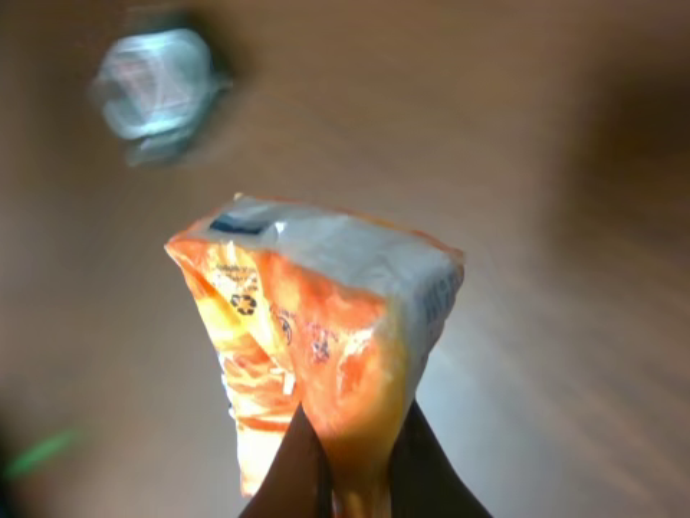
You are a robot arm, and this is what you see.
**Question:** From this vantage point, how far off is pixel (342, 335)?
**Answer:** 7.0 centimeters

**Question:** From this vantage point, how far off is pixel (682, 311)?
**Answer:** 17.1 centimeters

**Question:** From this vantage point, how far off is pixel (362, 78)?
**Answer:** 22.8 centimeters

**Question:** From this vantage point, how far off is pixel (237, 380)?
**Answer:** 12.8 centimeters

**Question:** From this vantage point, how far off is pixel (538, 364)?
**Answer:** 19.8 centimeters

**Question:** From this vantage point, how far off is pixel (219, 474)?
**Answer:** 30.4 centimeters

